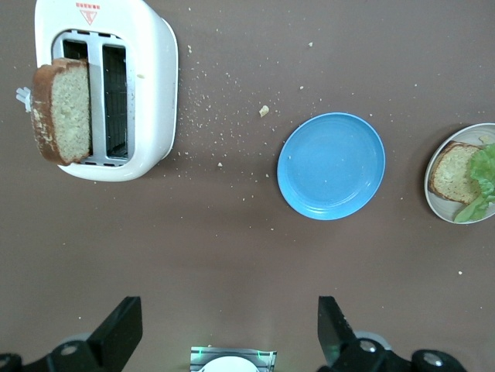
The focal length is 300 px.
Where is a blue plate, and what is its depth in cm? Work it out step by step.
Location: (330, 170)
Edges: (278, 166), (384, 166)
Apparent size = 384 - 278 = 106 px
Actual size ≈ 19.7 cm
Distance from the camera = focal length · actual size / apparent size = 300 · 19.7 / 106 = 55.8 cm
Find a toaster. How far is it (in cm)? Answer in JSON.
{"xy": [128, 44], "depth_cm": 32.9}
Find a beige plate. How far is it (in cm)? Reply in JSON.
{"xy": [478, 135], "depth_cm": 55.9}
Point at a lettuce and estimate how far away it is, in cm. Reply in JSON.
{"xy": [482, 166], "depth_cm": 55.6}
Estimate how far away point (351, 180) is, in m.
0.56
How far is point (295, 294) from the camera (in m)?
0.65
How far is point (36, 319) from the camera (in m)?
0.62
